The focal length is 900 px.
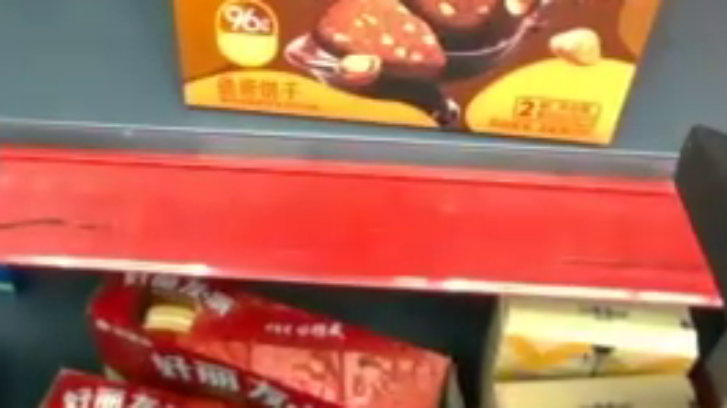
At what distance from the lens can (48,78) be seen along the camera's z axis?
0.299 meters

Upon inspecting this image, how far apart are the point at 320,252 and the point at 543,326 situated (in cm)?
30.3

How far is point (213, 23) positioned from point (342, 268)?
0.090 m

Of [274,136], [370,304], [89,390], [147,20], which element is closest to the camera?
[274,136]

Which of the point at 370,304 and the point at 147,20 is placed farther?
the point at 370,304

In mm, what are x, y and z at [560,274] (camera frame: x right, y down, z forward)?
(62, 22, 296)

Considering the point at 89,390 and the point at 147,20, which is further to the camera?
the point at 89,390

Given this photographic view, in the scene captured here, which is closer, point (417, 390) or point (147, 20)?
point (147, 20)

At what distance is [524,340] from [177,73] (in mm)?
333

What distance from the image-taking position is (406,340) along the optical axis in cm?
64.6

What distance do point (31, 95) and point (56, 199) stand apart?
3.8 centimetres

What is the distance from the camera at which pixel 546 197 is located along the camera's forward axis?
286 mm

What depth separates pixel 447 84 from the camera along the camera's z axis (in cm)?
27.5

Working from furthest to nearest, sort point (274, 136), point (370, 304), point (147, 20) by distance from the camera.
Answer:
1. point (370, 304)
2. point (147, 20)
3. point (274, 136)

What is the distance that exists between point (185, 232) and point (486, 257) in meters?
0.097

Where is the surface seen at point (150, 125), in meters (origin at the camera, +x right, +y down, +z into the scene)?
(-0.069, -0.025, 0.285)

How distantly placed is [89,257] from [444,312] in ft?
1.287

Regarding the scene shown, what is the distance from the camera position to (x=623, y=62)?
0.263 m

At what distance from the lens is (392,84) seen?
276 mm

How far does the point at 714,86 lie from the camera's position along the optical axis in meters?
0.310

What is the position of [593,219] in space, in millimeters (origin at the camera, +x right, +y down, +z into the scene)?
(71, 5, 288)

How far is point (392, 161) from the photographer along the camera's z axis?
11.23 inches

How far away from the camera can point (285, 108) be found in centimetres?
28.6
